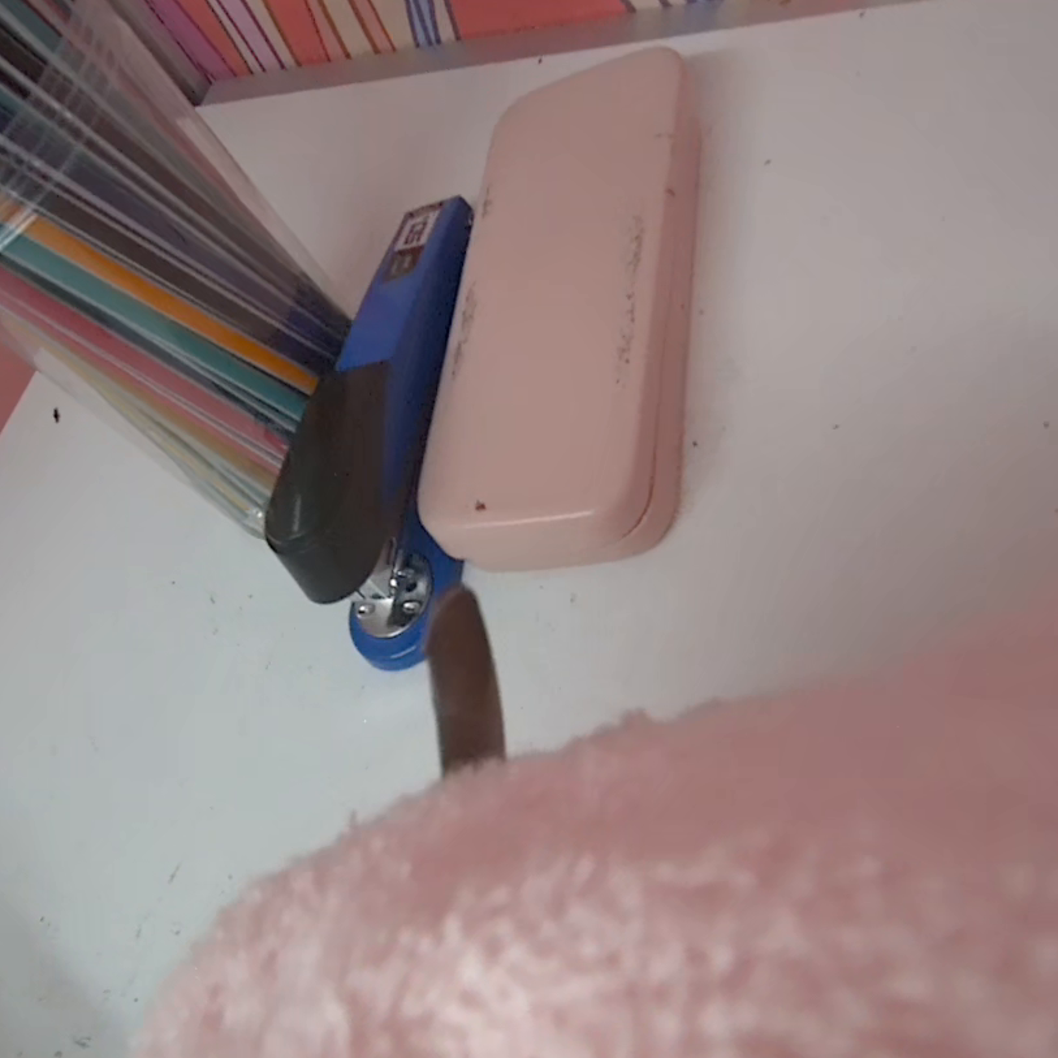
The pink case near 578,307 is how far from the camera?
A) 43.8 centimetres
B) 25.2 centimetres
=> B
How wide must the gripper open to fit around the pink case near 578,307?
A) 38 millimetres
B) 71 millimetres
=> B
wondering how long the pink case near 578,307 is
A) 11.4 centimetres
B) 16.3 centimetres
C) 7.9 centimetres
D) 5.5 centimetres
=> B
